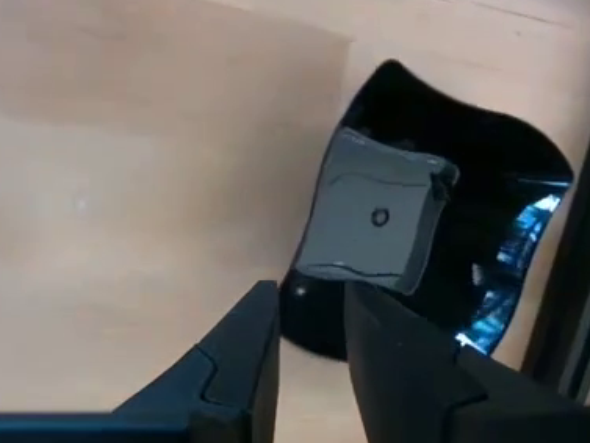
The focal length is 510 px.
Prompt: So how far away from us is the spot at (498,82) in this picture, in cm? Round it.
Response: 19

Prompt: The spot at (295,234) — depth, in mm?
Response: 181

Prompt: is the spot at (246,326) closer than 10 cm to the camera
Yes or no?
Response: yes

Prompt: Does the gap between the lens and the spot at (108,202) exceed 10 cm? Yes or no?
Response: yes

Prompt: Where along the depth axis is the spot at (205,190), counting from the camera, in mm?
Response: 166

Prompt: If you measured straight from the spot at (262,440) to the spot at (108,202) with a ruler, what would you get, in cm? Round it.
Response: 11

